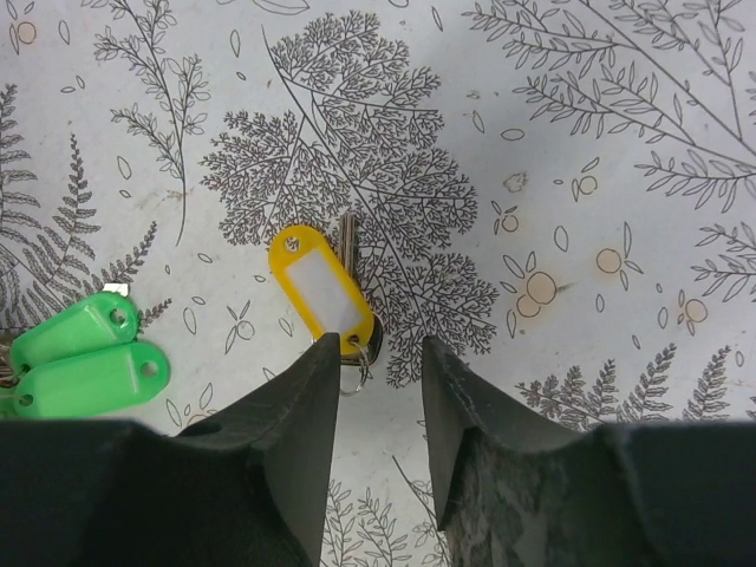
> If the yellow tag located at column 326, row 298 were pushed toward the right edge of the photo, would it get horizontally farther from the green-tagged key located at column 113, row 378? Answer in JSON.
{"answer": "yes"}
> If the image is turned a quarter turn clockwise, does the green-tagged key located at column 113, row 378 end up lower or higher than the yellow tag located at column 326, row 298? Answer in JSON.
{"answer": "higher"}
